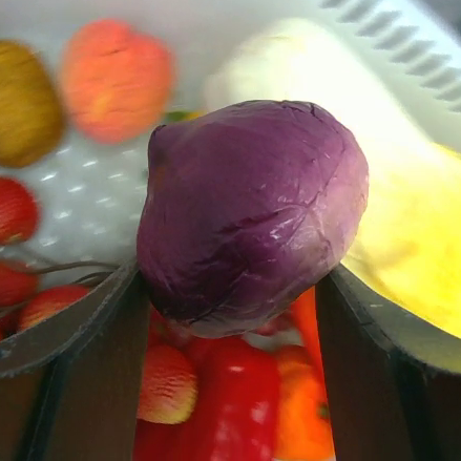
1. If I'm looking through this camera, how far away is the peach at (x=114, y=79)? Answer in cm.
23.6 cm
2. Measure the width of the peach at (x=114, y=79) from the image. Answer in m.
0.060 m
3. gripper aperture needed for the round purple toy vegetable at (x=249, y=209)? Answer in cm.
5.8 cm
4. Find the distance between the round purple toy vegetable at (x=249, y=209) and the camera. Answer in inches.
4.1 in
